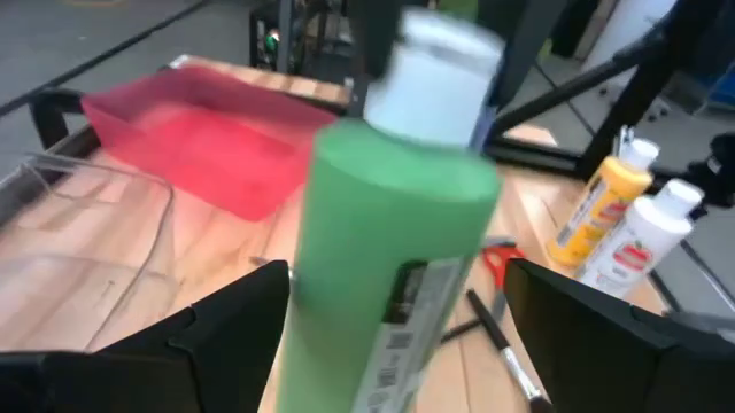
Prompt: i need the depth for the spot at pixel [33, 82]
Answer in cm.
Response: Along the camera's viewing axis, the spot at pixel [33, 82] is 202.7 cm out.

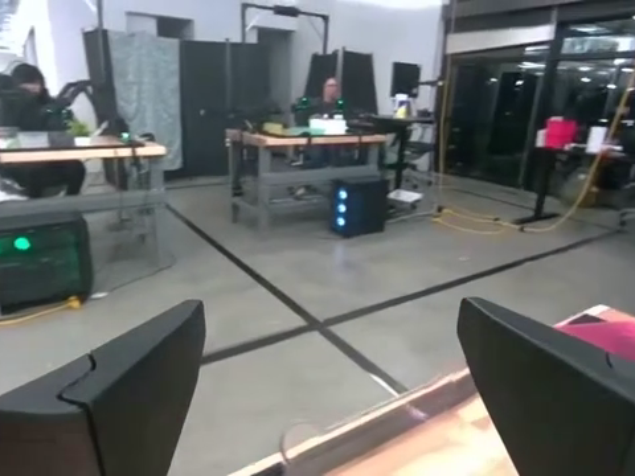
Prompt: i need the depth for the spot at pixel [521, 150]
Answer in cm.
Response: Along the camera's viewing axis, the spot at pixel [521, 150] is 493.0 cm out.

